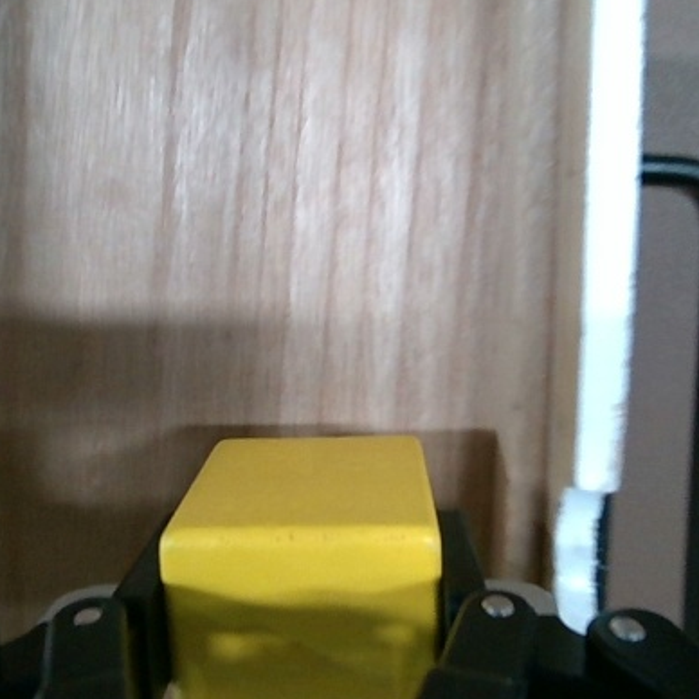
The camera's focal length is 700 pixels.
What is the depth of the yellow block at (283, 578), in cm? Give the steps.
Actual size ≈ 4.9 cm
Opposite edges: (163, 578), (438, 578)
Size in pixels = 438 − 163 = 275 px
Depth = focal length × actual size ÷ size in pixels = 700 × 4.9 ÷ 275 = 12.5 cm
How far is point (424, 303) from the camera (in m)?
0.197
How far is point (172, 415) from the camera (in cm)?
20.8
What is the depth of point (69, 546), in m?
0.215
